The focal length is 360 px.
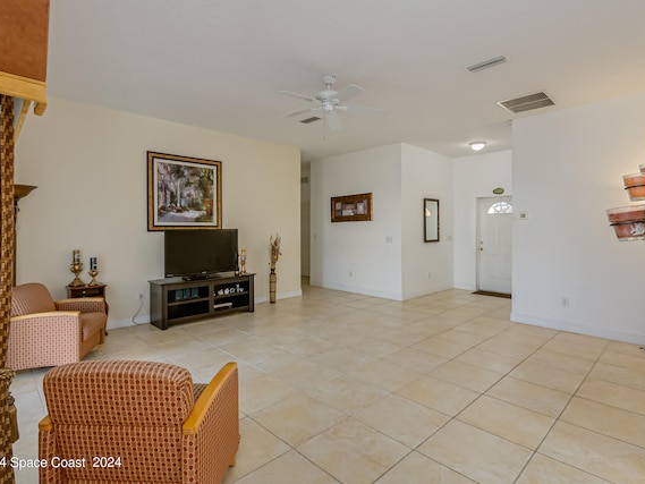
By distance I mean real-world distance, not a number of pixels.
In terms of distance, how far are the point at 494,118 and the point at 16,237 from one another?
612 centimetres

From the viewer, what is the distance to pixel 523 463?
2.04 meters

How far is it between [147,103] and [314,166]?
4.23 metres

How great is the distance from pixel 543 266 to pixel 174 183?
5382mm

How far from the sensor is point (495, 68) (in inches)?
134

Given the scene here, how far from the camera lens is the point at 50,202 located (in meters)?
4.31

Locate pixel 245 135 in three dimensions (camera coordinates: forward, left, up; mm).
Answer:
(5961, 1280, 1775)

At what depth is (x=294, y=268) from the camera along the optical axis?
22.8 feet

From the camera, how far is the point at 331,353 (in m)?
3.84

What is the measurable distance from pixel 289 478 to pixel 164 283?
11.7 feet

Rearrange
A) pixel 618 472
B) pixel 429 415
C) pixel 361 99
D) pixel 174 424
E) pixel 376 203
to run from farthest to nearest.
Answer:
pixel 376 203
pixel 361 99
pixel 429 415
pixel 618 472
pixel 174 424

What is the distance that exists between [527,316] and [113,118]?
6275mm

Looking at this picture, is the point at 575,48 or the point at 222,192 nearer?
the point at 575,48

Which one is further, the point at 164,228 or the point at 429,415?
the point at 164,228

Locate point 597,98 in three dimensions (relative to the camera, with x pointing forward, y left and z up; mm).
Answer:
(4199, -3288, 1719)

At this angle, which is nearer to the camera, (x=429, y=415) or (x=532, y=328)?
(x=429, y=415)

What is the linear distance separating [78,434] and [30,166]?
13.1 ft

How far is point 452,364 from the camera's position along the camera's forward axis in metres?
3.50

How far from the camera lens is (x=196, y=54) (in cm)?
320

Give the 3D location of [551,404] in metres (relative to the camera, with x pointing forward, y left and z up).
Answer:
(2.73, -1.77, -1.25)

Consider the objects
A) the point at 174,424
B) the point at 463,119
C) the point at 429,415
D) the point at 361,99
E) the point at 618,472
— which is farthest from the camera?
the point at 463,119

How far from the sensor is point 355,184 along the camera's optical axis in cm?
734

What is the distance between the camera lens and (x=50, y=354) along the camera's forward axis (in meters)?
3.24
